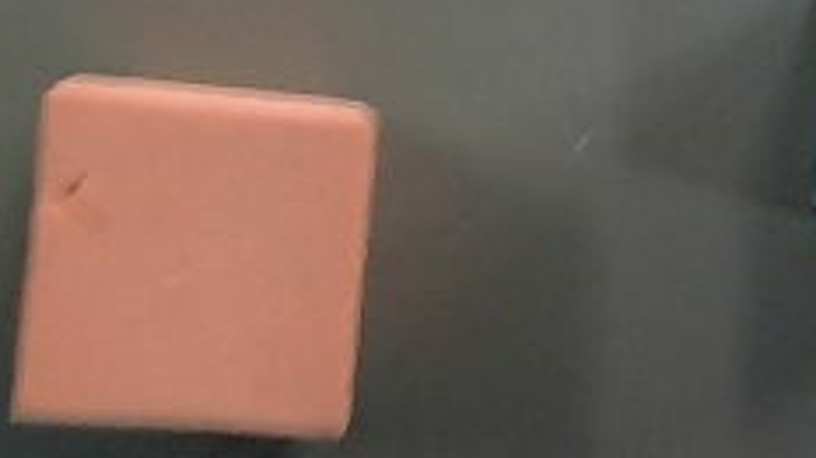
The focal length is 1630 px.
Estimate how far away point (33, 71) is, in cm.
29.8
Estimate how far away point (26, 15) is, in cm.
29.9
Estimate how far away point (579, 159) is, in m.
0.30
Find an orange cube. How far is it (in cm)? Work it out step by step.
Location: (204, 211)
Opposite edges: (34, 246), (362, 275)
Size in the image = sqrt((362 - 34)^2 + (275 - 246)^2) = 329 px
Physical size ≈ 5.3 cm
Distance = focal length * physical size / size in the image = 1630 * 5.3 / 329 = 26.3 cm
